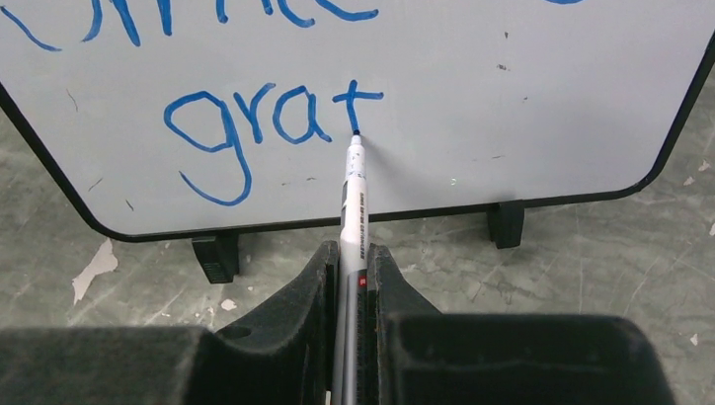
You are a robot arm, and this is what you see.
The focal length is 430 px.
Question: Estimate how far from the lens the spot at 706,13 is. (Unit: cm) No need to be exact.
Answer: 16

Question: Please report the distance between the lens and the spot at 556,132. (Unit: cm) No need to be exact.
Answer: 20

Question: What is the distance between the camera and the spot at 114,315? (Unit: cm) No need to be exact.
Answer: 25

